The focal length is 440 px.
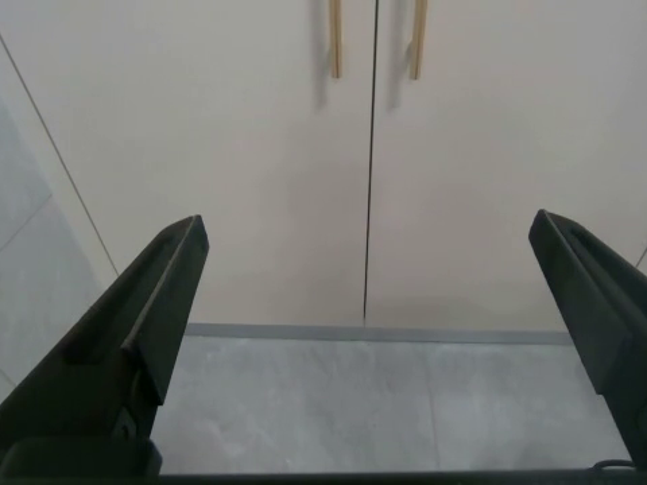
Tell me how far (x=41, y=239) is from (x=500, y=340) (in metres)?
0.799

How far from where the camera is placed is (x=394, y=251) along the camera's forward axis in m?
0.649

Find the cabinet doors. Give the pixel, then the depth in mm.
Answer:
[245, 162], 564 mm

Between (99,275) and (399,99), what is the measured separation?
55.0cm

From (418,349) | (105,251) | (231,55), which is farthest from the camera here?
(418,349)

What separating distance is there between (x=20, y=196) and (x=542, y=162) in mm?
665

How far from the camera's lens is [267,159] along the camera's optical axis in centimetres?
55.9

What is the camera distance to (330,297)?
72.4 cm

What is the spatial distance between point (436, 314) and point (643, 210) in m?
0.341

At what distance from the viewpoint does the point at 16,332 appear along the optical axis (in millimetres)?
561

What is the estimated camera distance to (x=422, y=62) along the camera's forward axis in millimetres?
467

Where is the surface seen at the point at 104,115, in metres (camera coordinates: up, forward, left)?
(0.154, 0.533, 0.265)

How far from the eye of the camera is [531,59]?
0.455 m

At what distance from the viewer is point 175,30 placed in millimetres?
464

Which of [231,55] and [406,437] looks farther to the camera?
[406,437]

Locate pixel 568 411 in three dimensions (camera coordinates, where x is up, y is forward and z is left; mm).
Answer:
(-302, 744, -437)

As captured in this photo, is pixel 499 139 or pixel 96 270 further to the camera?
pixel 96 270

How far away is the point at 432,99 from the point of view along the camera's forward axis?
49.2 centimetres
